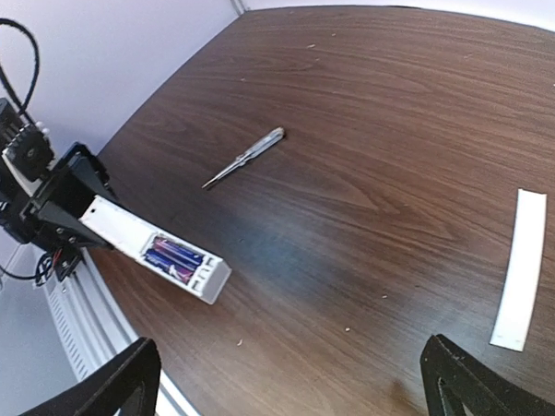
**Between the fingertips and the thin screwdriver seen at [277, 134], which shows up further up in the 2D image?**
The thin screwdriver seen at [277, 134] is further up in the 2D image.

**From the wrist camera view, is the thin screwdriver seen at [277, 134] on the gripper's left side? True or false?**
True

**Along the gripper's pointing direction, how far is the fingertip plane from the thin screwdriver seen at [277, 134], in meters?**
Something like 0.342 meters.

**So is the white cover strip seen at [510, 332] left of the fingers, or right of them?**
Right for the white cover strip seen at [510, 332].

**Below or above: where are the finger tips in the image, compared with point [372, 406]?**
In the image, the finger tips are above point [372, 406].

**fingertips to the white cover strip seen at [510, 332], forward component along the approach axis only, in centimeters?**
6.6 centimeters ahead.

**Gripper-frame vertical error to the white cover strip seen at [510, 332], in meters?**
Go 0.091 meters down.

